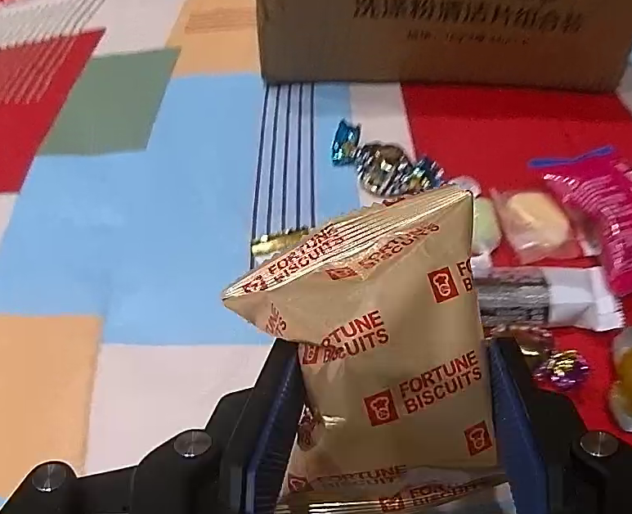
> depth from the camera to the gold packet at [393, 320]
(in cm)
10.1
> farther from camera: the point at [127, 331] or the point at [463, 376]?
point at [127, 331]
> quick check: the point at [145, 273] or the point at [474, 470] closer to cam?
point at [474, 470]
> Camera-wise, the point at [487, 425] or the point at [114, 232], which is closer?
point at [487, 425]
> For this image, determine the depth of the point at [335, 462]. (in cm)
10.1
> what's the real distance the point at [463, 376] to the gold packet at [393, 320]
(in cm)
2.0
